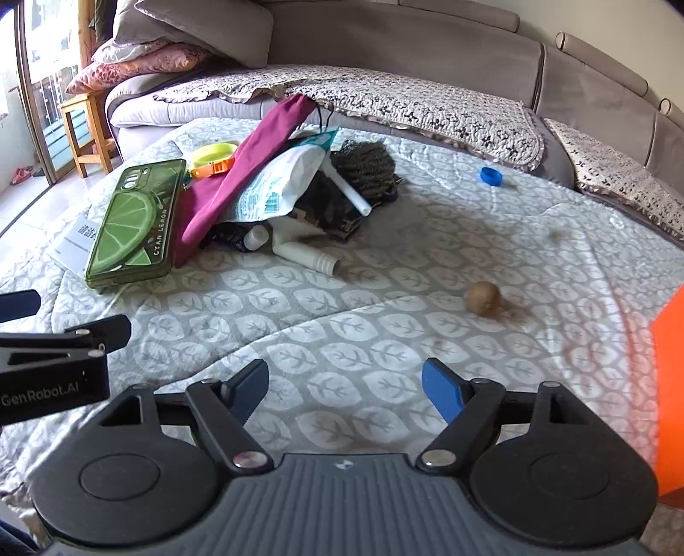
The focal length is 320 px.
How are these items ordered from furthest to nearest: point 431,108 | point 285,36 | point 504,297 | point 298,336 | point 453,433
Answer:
point 285,36, point 431,108, point 504,297, point 298,336, point 453,433

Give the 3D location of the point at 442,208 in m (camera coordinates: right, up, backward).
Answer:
(0.081, 0.072, -0.256)

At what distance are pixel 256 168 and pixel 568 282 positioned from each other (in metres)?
0.248

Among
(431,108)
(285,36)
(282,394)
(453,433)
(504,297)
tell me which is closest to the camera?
(453,433)

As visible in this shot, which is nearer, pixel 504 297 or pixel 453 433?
pixel 453 433

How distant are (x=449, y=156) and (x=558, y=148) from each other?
566mm

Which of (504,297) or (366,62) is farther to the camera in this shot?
(366,62)

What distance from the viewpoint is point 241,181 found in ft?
0.660

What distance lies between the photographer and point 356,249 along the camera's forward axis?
217 millimetres

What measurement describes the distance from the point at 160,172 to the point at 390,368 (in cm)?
24.9

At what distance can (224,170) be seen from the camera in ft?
0.755

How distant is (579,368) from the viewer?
16.0 centimetres

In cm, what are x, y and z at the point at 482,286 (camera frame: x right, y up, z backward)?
(8.4, 0.4, -18.8)

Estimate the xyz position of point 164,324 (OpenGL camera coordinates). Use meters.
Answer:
(-0.107, -0.019, -0.164)

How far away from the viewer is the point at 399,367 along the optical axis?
0.160 meters

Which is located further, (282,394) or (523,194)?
(523,194)

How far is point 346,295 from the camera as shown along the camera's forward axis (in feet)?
0.631

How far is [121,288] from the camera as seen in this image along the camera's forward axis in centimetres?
17.7

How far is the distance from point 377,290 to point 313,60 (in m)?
1.284

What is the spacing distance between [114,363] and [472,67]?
1.366 metres

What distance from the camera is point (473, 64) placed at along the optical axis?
932 millimetres

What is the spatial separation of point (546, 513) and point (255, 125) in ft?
1.430

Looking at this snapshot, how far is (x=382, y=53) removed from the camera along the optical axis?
99.0 centimetres
